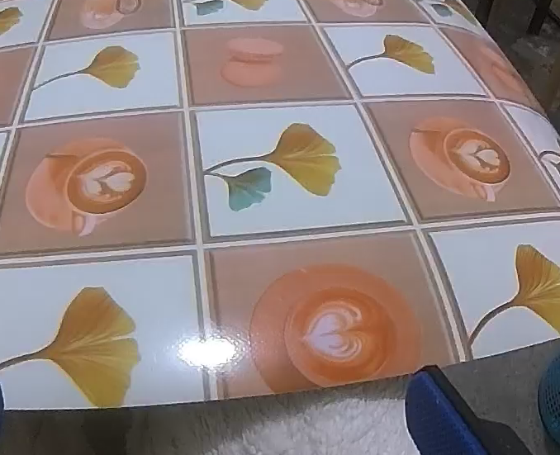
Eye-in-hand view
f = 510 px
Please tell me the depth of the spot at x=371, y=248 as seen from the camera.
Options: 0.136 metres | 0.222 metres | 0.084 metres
0.222 metres
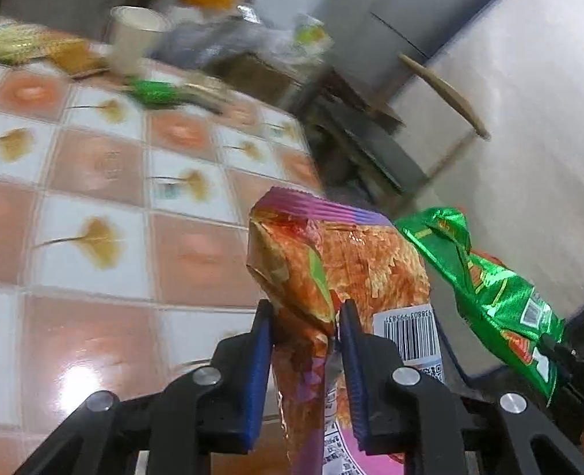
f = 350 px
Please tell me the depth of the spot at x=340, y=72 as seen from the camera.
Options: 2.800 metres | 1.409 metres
1.409 metres
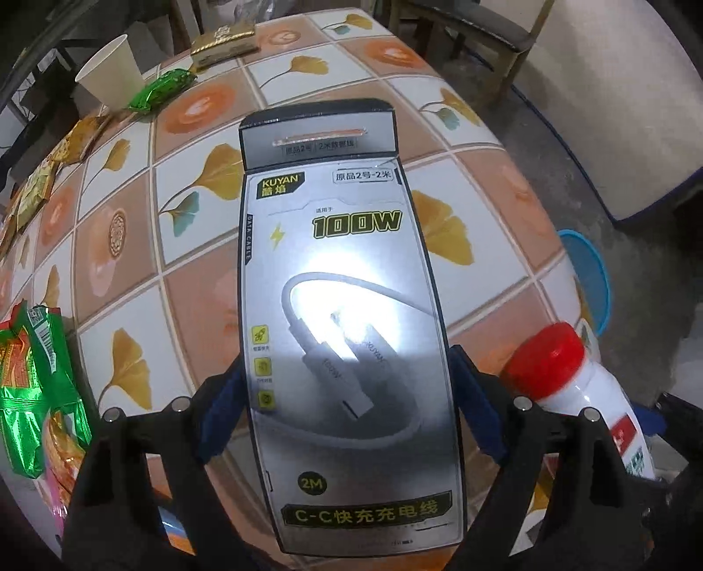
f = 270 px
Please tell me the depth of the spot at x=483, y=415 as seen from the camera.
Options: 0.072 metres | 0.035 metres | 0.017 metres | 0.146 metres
0.072 metres
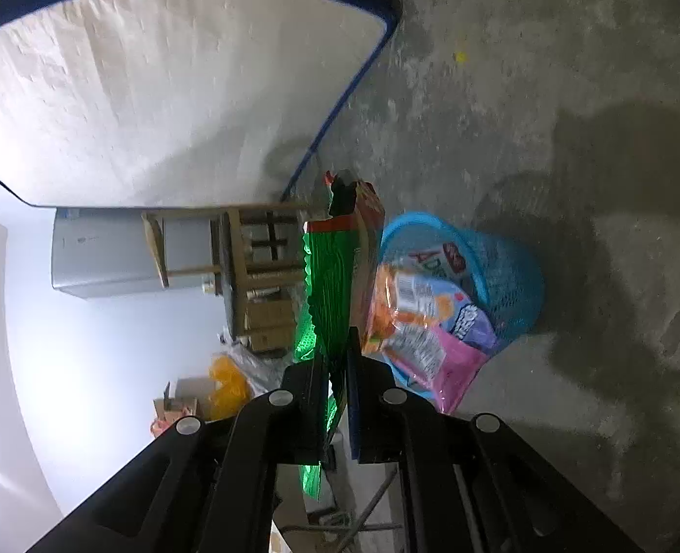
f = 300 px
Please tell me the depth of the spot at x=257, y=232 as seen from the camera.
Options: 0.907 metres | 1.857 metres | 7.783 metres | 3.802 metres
1.857 metres
